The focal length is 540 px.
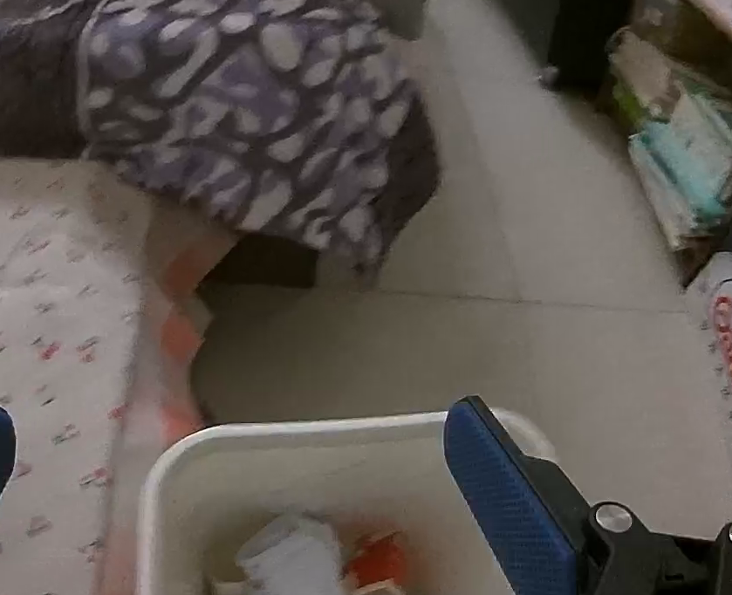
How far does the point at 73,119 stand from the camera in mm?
384

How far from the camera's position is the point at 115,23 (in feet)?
1.194

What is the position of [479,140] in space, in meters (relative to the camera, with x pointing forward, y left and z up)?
(0.928, -0.213, 0.274)

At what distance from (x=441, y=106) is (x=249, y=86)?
67.4 centimetres

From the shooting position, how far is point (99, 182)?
38.2 cm

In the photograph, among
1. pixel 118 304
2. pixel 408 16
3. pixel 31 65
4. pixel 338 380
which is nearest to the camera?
pixel 118 304

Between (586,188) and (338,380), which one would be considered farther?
(586,188)

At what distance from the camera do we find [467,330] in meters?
0.675

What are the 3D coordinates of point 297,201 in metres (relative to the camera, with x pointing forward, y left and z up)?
(0.435, 0.055, 0.078)

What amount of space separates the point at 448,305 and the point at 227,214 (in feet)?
1.169

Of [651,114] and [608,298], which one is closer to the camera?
[608,298]

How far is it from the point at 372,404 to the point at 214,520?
0.887 ft

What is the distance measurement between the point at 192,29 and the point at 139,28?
46 millimetres

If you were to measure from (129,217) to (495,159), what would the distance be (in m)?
0.676

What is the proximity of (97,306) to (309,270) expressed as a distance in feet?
1.162

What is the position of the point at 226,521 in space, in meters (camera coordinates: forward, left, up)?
(0.359, 0.094, -0.164)

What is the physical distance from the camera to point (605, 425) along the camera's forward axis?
2.031ft

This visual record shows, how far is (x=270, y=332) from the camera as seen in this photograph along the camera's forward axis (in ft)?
2.055

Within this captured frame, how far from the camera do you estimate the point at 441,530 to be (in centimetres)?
40.6

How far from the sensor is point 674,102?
78.5cm

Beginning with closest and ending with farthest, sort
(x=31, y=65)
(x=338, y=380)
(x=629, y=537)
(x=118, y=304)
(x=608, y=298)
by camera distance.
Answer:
(x=629, y=537), (x=118, y=304), (x=31, y=65), (x=338, y=380), (x=608, y=298)

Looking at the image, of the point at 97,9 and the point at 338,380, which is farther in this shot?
the point at 338,380

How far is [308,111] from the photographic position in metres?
0.404
